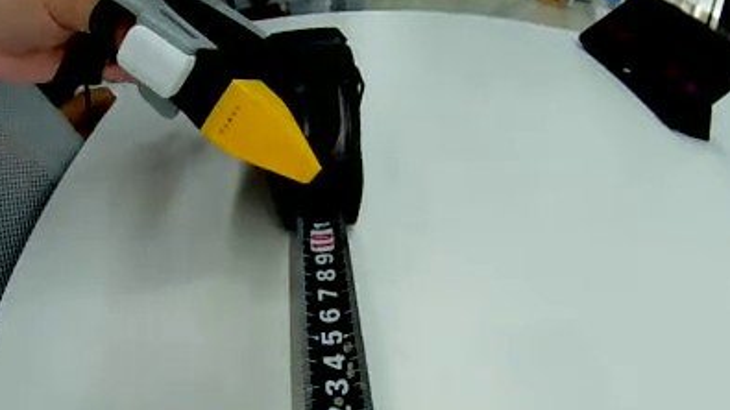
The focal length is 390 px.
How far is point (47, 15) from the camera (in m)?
0.13
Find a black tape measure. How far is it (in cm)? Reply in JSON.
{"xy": [335, 383], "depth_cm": 12.2}
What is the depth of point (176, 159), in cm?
25.3
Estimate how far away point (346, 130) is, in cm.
17.7
